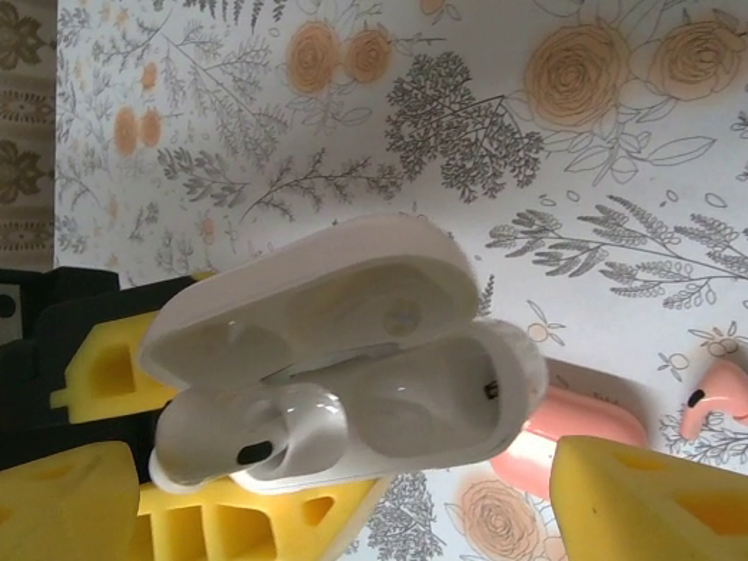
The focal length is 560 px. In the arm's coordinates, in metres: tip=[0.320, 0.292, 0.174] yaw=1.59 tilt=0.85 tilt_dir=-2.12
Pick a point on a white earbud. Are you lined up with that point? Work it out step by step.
White earbud: at (251, 435)
Where the gripper would land, going straight down: (344, 464)
Error right in the image ≈ -0.014 m
Error up in the image ≈ 0.003 m
Image right, in the arm's axes = (cos(yaw), sin(yaw)) = (cos(1.59), sin(1.59)) = (-0.019, 1.000)
Image up, in the arm's axes = (-sin(yaw), cos(yaw)) = (-1.000, -0.019)
Move = error right × image right + error up × image up = -0.014 × (-0.019, 1.000) + 0.003 × (-1.000, -0.019) = (-0.003, -0.014) m
Target = tip + move = (0.320, 0.292) + (-0.003, -0.014) = (0.317, 0.278) m
Length of the move = √((-0.003)² + (-0.014)²) = 0.014 m
Lined up (within 0.02 m)? 0.014 < 0.02, so yes
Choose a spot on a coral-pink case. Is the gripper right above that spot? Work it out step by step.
Coral-pink case: at (571, 411)
Where the gripper would land, going straight down: (344, 464)
Error right in the image ≈ -0.017 m (measured in the arm's xy plane; from this camera angle, the point appears right of the landing spot)
Error up in the image ≈ -0.029 m (measured in the arm's xy plane; from this camera angle, the point appears above the landing spot)
Image right, in the arm's axes = (cos(yaw), sin(yaw)) = (cos(1.59), sin(1.59)) = (-0.019, 1.000)
Image up, in the arm's axes = (-sin(yaw), cos(yaw)) = (-1.000, -0.019)
Move = error right × image right + error up × image up = -0.017 × (-0.019, 1.000) + (-0.029) × (-1.000, -0.019) = (0.029, -0.016) m
Target = tip + move = (0.320, 0.292) + (0.029, -0.016) = (0.349, 0.276) m
Length of the move = √(0.029² + (-0.016)²) = 0.033 m
Lined up (within 0.02 m)? 0.033 ≥ 0.02, so no
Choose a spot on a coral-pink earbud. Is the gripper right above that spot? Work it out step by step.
Coral-pink earbud: at (720, 404)
Where the gripper would land, going straight down: (344, 464)
Error right in the image ≈ 0.030 m
Error up in the image ≈ -0.019 m (measured in the arm's xy plane; from this camera angle, the point appears above the landing spot)
Image right, in the arm's axes = (cos(yaw), sin(yaw)) = (cos(1.59), sin(1.59)) = (-0.019, 1.000)
Image up, in the arm's axes = (-sin(yaw), cos(yaw)) = (-1.000, -0.019)
Move = error right × image right + error up × image up = 0.030 × (-0.019, 1.000) + (-0.019) × (-1.000, -0.019) = (0.018, 0.030) m
Target = tip + move = (0.320, 0.292) + (0.018, 0.030) = (0.338, 0.322) m
Length of the move = √(0.018² + 0.030²) = 0.035 m
Lined up (within 0.02 m)? 0.035 ≥ 0.02, so no
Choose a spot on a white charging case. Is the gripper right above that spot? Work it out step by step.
White charging case: at (362, 338)
Where the gripper would land, going straight down: (344, 464)
Error right in the image ≈ 0.006 m
Error up in the image ≈ 0.022 m
Image right, in the arm's axes = (cos(yaw), sin(yaw)) = (cos(1.59), sin(1.59)) = (-0.019, 1.000)
Image up, in the arm's axes = (-sin(yaw), cos(yaw)) = (-1.000, -0.019)
Move = error right × image right + error up × image up = 0.006 × (-0.019, 1.000) + 0.022 × (-1.000, -0.019) = (-0.022, 0.006) m
Target = tip + move = (0.320, 0.292) + (-0.022, 0.006) = (0.298, 0.298) m
Length of the move = √((-0.022)² + 0.006²) = 0.023 m
Lined up (within 0.02 m)? 0.023 ≥ 0.02, so no
